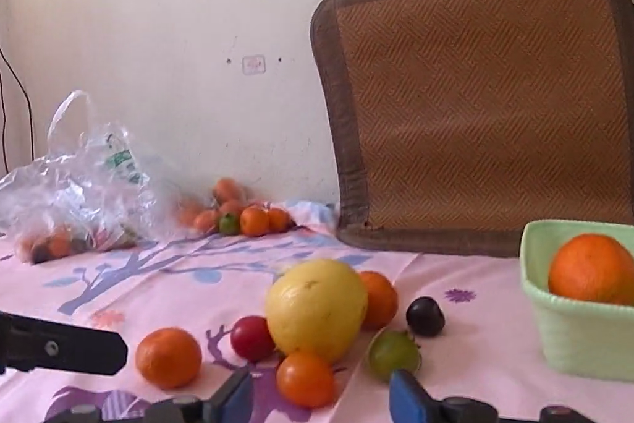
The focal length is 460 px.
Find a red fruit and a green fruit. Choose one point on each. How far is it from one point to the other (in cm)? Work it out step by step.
Red fruit: pixel (252, 342), depth ≈ 28.2 cm
Green fruit: pixel (392, 350), depth ≈ 24.9 cm
Offset across the image ≈ 8.2 cm
Depth offset = 28.2 - 24.9 = 3.3 cm
Total distance = √(offset across the image² + depth offset²) = √(8.2² + 3.3²) = 8.8 cm
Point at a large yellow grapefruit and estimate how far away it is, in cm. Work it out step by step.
Position in the image: (317, 302)
Edges: (266, 299), (364, 317)
Size in the image = √((364 - 266)² + (317 - 299)²) = 100 px
Real size ≈ 5.7 cm
Depth = focal length · real size / size in the image = 460 · 5.7 / 100 = 26.2 cm
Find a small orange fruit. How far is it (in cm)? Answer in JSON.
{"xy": [592, 266], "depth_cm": 24.5}
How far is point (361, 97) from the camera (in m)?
0.53
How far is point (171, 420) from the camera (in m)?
0.09
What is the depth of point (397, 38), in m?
0.48
